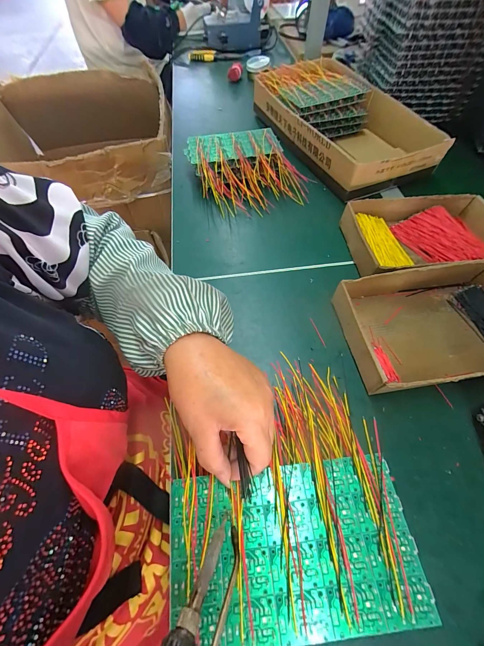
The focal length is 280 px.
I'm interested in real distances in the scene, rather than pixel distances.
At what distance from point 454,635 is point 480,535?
83 mm

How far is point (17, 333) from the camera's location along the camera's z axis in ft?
0.571

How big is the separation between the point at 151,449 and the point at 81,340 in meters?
0.153

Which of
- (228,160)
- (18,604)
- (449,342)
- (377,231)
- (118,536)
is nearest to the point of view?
(18,604)

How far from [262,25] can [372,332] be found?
108.2cm

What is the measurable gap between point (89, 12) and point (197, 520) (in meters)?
1.514

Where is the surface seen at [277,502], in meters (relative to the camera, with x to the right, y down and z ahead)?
(0.028, 0.140, 0.217)

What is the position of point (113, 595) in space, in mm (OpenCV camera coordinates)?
(-108, 228, 233)

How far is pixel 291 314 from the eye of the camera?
396 millimetres

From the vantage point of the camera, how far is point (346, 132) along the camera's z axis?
0.614 m

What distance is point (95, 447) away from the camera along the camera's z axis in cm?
19.7

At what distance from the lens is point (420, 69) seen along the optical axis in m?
0.566

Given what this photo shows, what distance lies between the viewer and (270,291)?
1.376 feet

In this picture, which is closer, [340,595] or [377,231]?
[340,595]

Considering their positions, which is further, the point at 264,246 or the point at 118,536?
the point at 264,246

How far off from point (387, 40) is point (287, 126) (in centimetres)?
27.9

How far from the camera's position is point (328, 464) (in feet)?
0.757

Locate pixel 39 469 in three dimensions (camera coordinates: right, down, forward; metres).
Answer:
(-0.126, 0.091, 0.172)

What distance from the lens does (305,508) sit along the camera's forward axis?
0.215 meters

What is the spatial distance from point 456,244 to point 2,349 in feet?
1.827

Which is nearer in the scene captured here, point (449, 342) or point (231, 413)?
point (231, 413)

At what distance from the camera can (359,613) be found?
18.3 centimetres

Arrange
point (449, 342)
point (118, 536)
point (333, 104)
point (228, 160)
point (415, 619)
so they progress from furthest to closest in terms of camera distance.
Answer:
point (333, 104)
point (228, 160)
point (449, 342)
point (118, 536)
point (415, 619)
